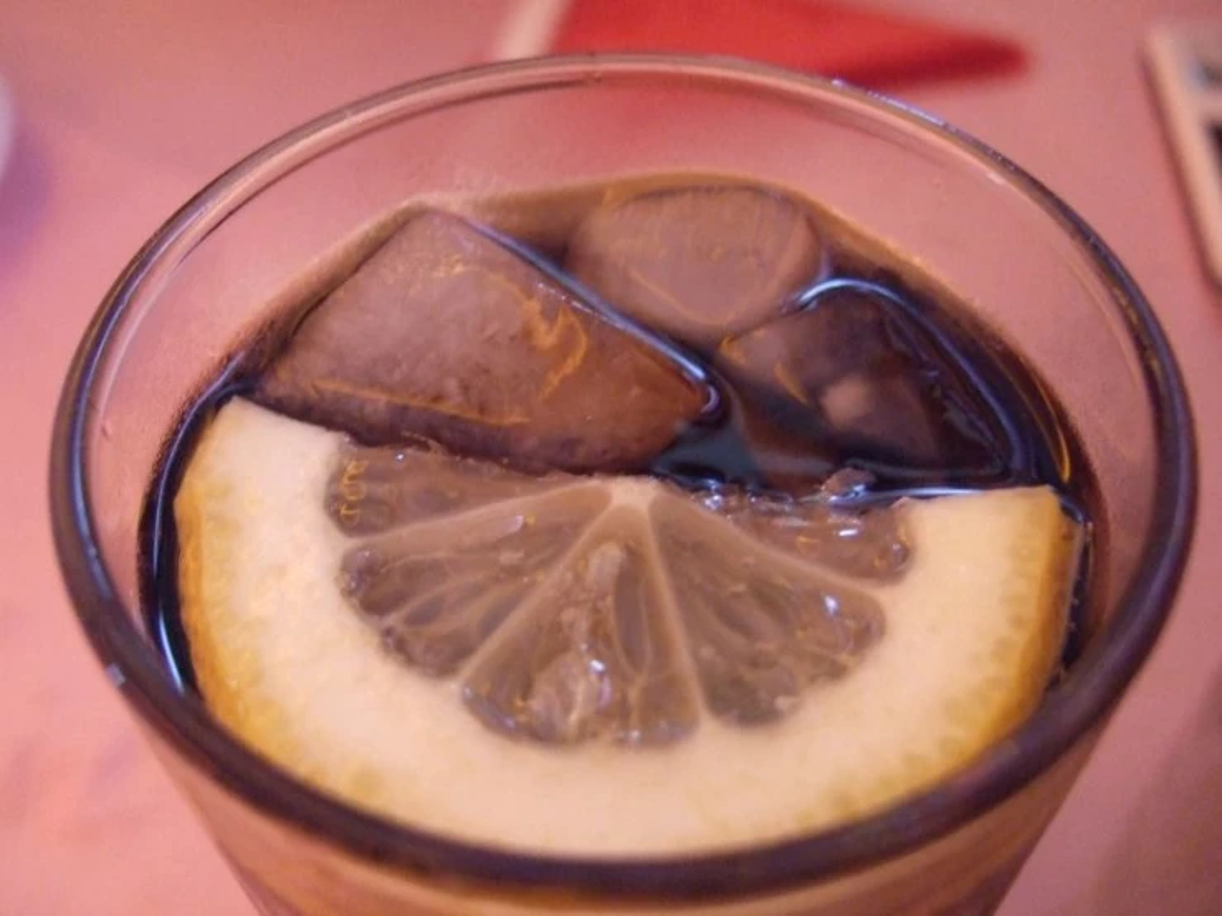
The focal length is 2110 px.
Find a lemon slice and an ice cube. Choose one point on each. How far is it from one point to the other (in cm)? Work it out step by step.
Lemon slice: pixel (599, 639), depth ≈ 14.7 cm
Ice cube: pixel (477, 359), depth ≈ 17.4 cm
Gap across the image ≈ 2.3 cm
Depth gap = 17.4 - 14.7 = 2.7 cm
Straight-line distance = √(gap across the image² + depth gap²) = √(2.3² + 2.7²) = 3.5 cm
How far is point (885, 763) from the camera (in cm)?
13.5
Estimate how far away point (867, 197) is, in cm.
18.8
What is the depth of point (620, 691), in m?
0.143
